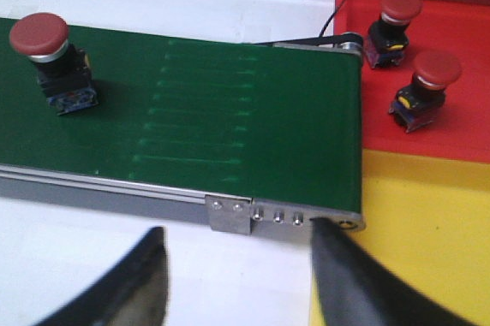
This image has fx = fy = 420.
Seen from the wrist camera, the red button at x=38, y=34 sits off the gripper axis vertically, at 3.7 centimetres up.
The left-right offset of the red button at x=38, y=34 with respect to the end effector is 13.7 centimetres to the left.
